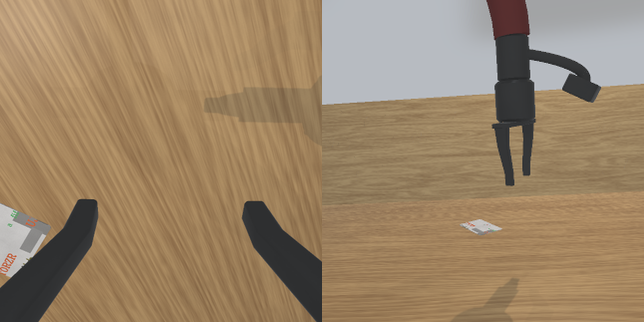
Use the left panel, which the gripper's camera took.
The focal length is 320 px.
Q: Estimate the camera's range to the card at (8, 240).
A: The depth is 12.5in.
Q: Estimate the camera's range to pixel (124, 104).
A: The depth is 10.1in.
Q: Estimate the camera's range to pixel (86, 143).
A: The depth is 10.7in.
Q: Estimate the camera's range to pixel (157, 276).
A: The depth is 13.7in.
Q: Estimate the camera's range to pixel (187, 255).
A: The depth is 13.1in.
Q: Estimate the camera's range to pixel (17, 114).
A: The depth is 10.1in.
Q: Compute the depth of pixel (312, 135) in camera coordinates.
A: The depth is 10.7in.
